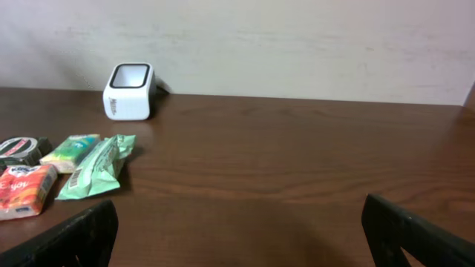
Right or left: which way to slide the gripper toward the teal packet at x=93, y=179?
left
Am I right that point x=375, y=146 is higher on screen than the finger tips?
yes
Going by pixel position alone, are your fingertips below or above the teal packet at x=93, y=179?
below
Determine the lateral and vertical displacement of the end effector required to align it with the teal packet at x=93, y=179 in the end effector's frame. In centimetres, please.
17.8 cm left, then 10.5 cm down
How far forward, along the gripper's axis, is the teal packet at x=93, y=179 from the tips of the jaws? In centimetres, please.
17.4 cm
